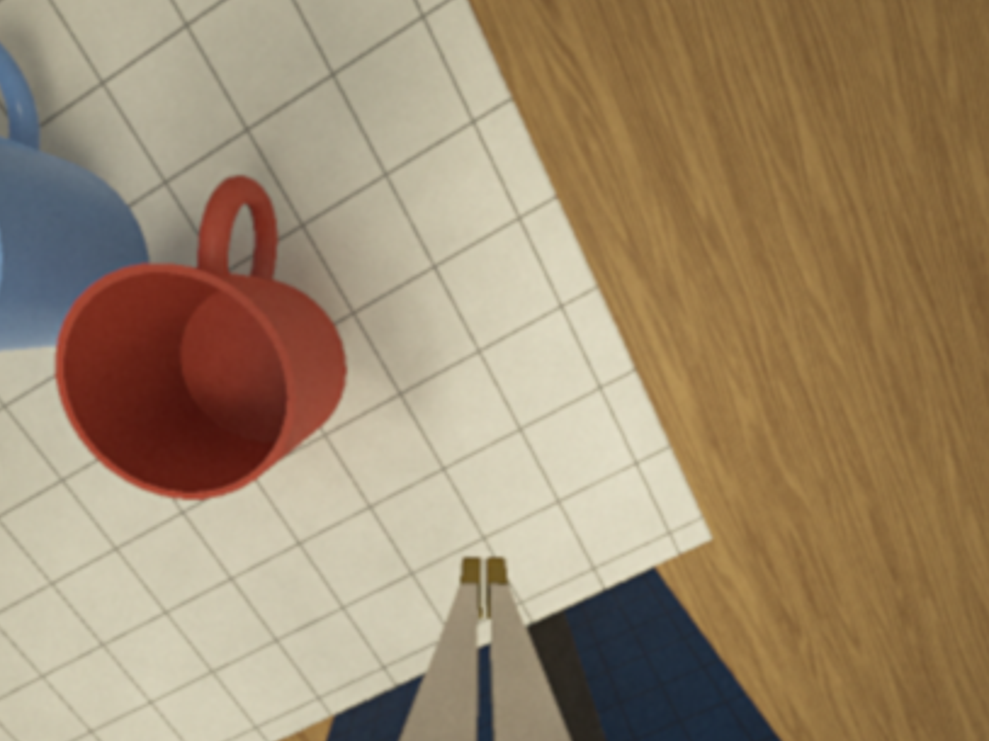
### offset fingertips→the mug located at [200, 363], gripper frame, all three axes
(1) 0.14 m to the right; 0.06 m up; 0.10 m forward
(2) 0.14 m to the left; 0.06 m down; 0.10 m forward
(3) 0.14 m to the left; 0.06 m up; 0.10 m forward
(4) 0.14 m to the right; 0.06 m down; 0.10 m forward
3

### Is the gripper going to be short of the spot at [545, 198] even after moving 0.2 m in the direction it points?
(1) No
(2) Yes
1

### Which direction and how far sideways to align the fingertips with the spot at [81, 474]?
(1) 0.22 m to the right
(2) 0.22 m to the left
2

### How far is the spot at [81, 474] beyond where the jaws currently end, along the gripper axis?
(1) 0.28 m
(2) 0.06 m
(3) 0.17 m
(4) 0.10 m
4

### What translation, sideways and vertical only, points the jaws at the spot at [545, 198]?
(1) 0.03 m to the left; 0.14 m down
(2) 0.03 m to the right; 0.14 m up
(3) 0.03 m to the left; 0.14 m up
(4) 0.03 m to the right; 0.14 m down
2

